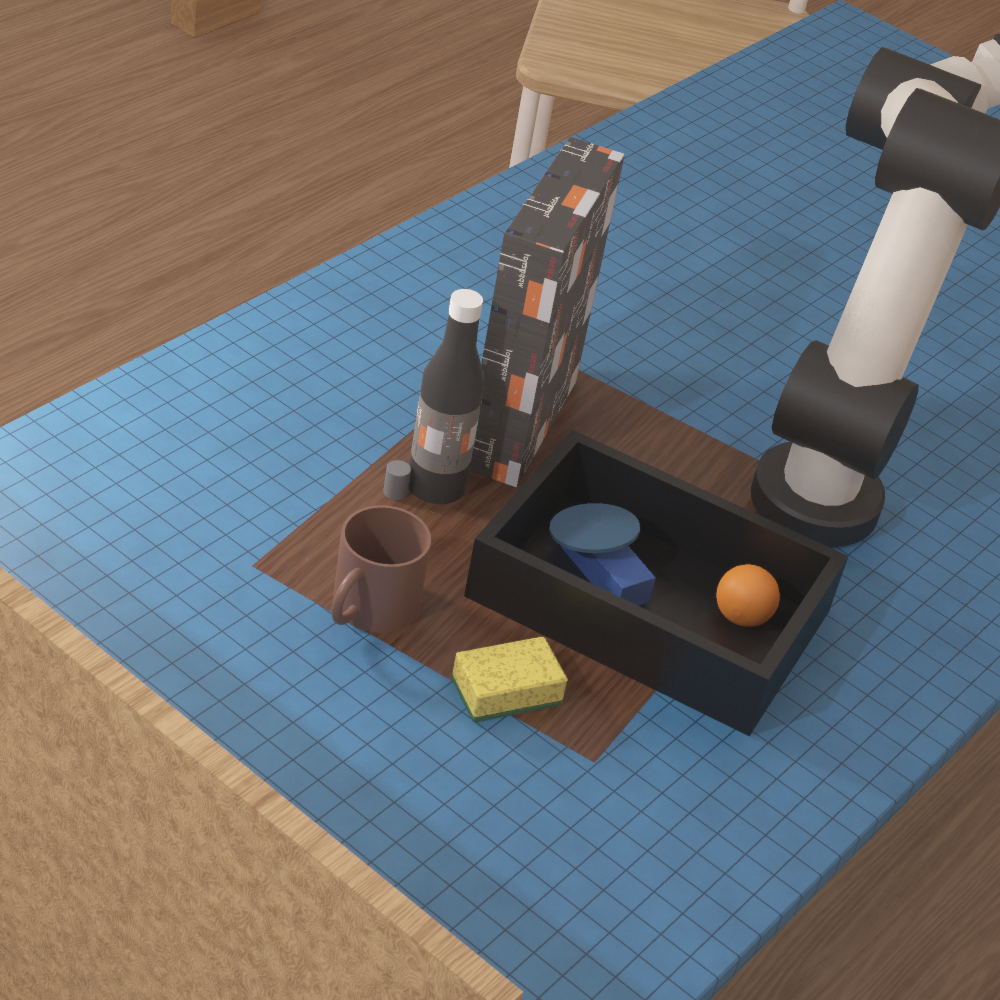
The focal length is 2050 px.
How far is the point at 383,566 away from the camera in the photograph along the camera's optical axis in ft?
6.010

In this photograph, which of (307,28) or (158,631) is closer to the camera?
(158,631)

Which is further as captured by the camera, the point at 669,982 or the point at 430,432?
the point at 430,432

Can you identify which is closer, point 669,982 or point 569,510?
point 669,982

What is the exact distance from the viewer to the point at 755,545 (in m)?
1.980

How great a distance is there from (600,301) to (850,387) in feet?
1.416

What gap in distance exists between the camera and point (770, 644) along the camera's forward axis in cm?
194.7

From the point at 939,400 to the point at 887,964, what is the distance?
0.713 meters

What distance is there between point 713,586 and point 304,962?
76.7cm

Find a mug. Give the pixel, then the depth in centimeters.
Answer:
[379, 585], 184.7 centimeters

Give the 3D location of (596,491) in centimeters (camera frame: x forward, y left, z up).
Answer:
(204.2, -9.6, 0.8)

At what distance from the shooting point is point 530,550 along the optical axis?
6.552 feet

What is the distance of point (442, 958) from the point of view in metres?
1.232

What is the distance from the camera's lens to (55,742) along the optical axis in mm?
1442

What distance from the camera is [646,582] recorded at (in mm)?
1941

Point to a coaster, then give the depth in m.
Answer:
[594,528], 1.963 m

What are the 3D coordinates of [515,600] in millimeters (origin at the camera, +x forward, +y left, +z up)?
(1909, -14, -94)

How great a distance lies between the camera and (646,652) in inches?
73.33

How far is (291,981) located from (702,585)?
2.466 ft
